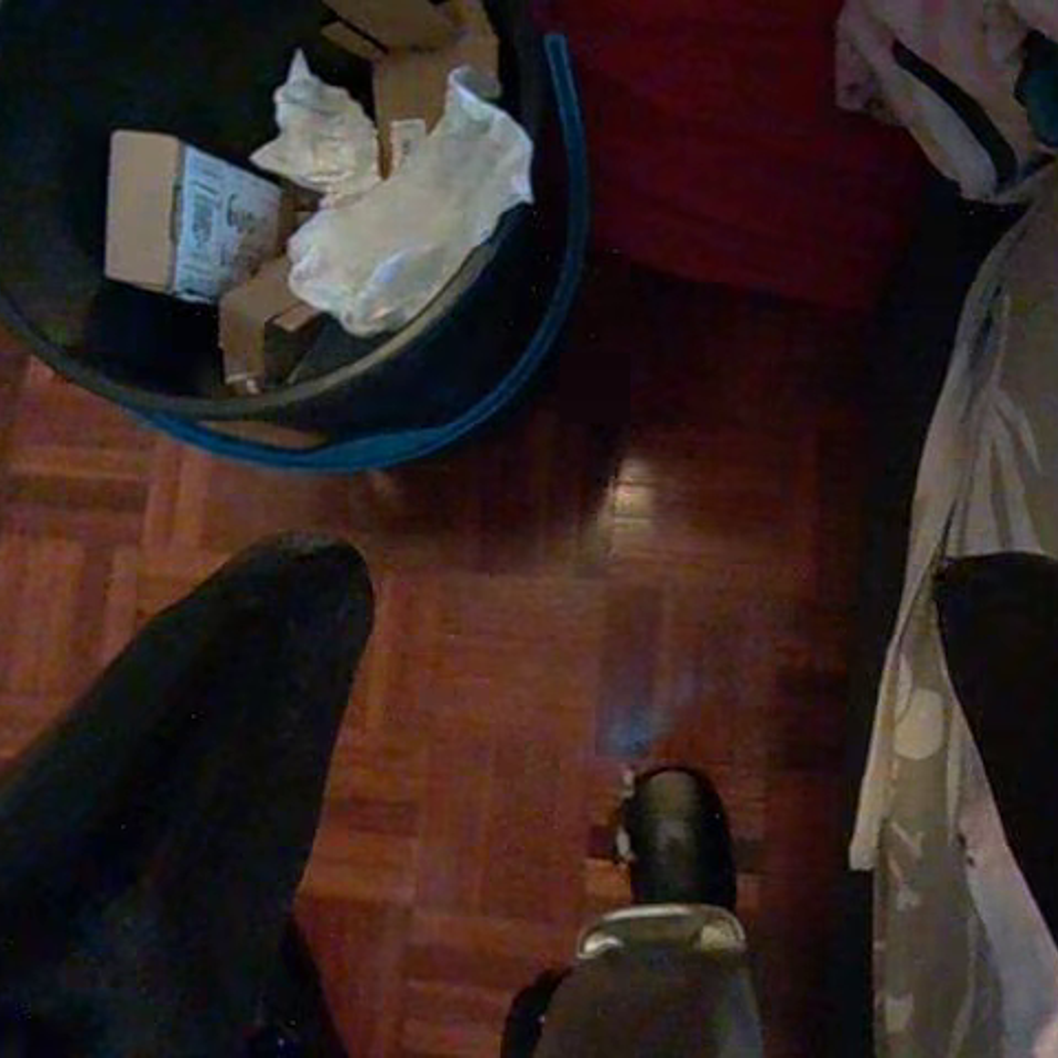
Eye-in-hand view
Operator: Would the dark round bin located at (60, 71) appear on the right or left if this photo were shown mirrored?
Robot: right
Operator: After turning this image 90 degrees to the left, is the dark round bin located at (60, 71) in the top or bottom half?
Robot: bottom
